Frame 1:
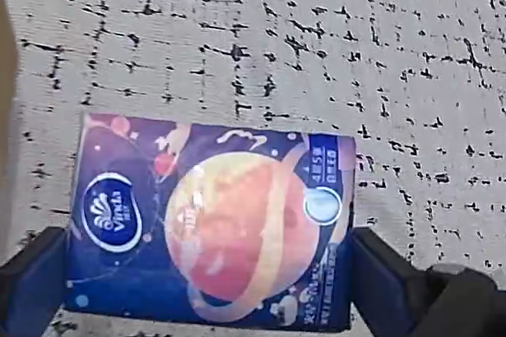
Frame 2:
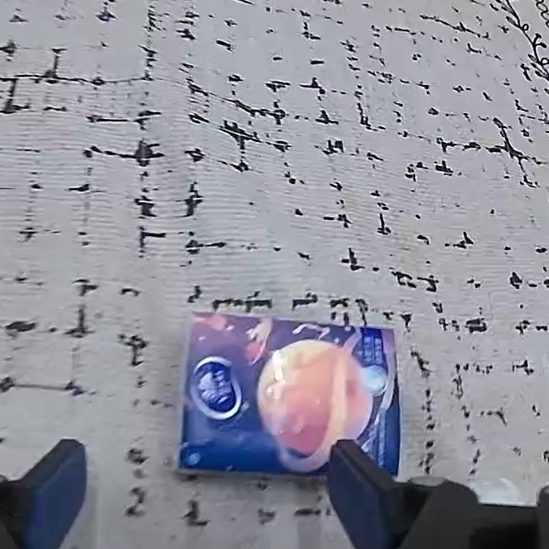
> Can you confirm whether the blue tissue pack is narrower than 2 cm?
No.
